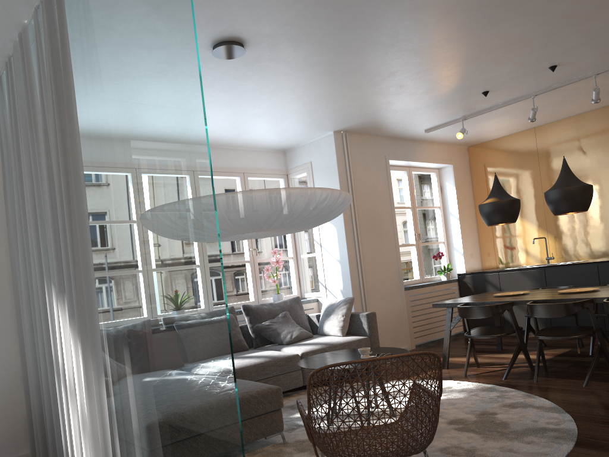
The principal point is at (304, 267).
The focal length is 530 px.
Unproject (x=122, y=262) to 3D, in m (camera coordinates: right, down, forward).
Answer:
(-0.86, -0.03, 2.50)

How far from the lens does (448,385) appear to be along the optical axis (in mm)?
4648

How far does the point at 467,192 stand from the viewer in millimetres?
7986

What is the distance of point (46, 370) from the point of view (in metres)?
3.29

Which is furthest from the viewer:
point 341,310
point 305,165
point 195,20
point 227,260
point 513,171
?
point 227,260

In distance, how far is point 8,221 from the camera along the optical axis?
3.79 metres

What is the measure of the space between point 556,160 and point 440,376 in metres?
5.64

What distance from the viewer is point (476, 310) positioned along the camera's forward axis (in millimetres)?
4760

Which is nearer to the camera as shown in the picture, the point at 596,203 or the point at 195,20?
the point at 195,20

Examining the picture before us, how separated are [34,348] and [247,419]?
1504mm

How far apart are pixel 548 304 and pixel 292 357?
223 cm

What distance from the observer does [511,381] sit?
4.59 metres

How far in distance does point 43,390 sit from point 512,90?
512 cm

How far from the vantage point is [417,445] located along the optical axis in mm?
2517

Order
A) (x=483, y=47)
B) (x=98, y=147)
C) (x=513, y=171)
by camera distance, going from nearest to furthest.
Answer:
(x=98, y=147) < (x=483, y=47) < (x=513, y=171)

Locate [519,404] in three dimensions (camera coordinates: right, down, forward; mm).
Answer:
(1571, 999, 3843)

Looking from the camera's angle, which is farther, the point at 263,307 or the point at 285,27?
the point at 263,307

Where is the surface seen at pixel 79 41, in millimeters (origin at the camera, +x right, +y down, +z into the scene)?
(-1159, -1167, 2708)

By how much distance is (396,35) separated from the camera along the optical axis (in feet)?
12.6

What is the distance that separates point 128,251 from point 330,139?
14.1ft

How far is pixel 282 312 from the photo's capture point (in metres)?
5.90

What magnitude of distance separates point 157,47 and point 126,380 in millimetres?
1537

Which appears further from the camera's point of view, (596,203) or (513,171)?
(513,171)
